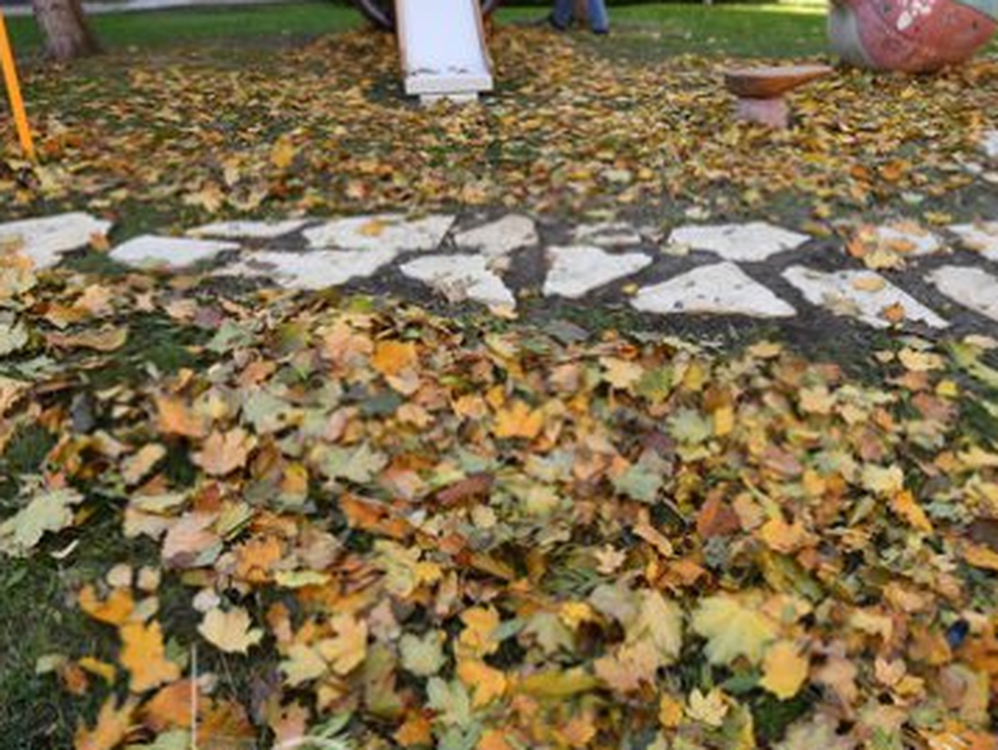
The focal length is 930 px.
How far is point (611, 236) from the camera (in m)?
4.117
